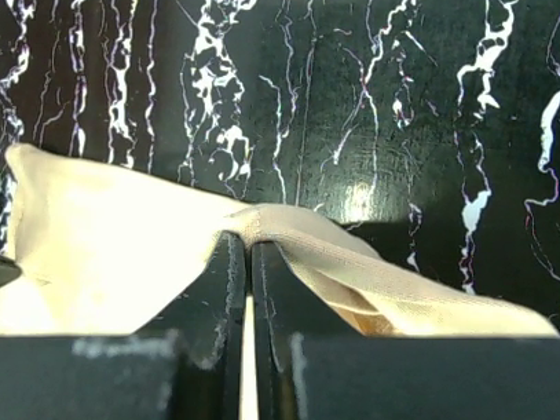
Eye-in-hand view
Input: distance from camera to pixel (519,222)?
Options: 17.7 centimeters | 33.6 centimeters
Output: 33.6 centimeters
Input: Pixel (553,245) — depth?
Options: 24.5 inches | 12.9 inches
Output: 12.9 inches
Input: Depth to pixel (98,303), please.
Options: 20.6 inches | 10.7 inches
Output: 20.6 inches
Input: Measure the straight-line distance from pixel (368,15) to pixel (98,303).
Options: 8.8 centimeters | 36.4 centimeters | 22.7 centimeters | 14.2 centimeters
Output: 36.4 centimeters
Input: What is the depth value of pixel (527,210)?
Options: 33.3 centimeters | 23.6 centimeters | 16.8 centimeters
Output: 33.3 centimeters
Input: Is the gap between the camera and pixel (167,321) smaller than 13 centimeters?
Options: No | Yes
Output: Yes
